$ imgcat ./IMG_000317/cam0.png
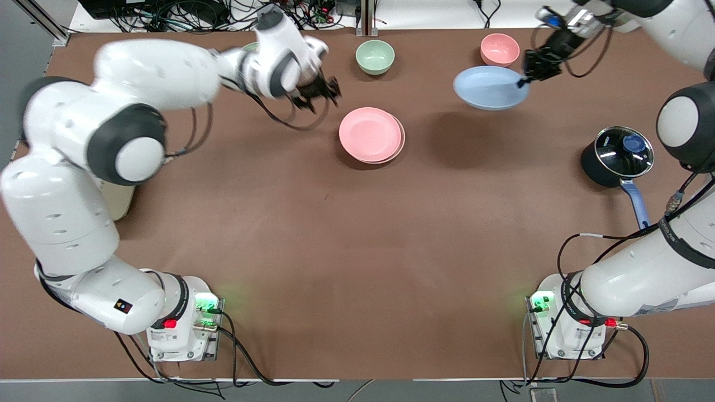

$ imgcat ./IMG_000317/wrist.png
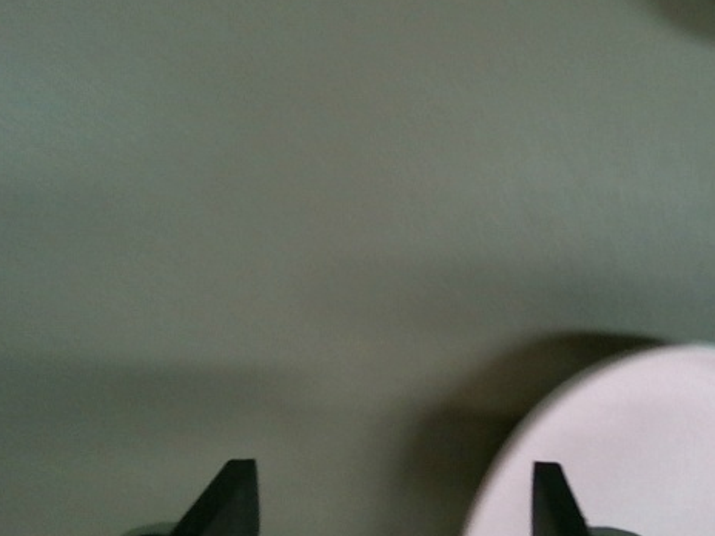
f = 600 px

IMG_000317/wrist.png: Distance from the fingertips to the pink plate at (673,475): 175mm.
